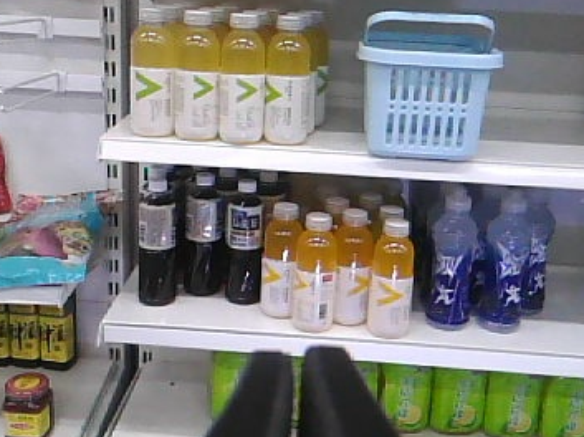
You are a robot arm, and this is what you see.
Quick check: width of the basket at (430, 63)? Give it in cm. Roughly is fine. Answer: 15 cm
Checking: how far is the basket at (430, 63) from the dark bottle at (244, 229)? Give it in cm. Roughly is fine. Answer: 37 cm
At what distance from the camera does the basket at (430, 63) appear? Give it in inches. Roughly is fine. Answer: 39 in
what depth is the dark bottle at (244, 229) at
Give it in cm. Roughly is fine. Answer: 118 cm
